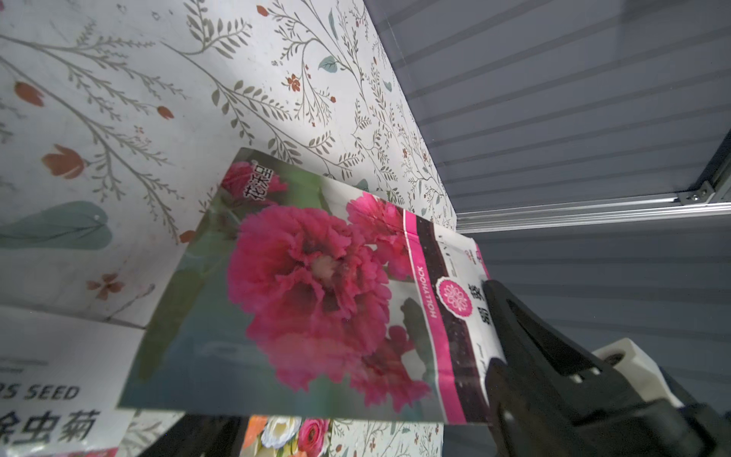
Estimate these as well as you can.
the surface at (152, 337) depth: 7.0 cm.
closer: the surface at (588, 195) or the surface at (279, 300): The surface at (279, 300).
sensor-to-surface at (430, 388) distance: 10.3 cm.
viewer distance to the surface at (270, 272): 9.8 cm.
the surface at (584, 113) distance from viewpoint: 40.9 cm.
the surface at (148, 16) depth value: 13.0 cm.
